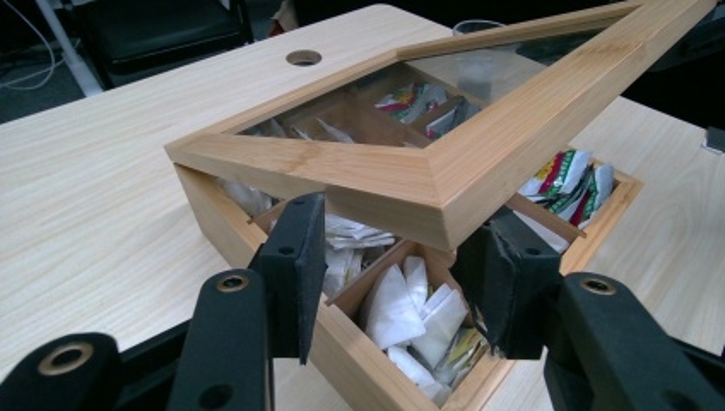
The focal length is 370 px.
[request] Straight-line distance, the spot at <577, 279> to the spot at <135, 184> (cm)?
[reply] 36.4
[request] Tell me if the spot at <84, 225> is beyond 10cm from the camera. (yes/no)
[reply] yes
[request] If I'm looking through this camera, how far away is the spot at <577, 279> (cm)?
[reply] 6.9
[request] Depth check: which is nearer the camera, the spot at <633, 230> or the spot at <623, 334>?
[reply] spot at <623, 334>
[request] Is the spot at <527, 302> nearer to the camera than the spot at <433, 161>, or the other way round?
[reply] spot at <527, 302>
